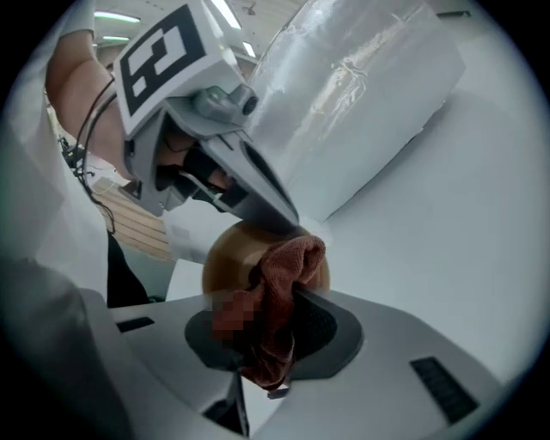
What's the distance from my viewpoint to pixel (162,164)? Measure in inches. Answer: Maybe 2.4 in.
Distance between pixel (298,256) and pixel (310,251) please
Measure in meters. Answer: They're about 0.012 m apart.
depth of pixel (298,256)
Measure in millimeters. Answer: Approximately 90 mm.
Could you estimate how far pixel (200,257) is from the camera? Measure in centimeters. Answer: It's 44.0 cm away.
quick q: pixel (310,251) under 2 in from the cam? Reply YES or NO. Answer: NO
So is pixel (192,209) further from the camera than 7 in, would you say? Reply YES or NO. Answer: YES
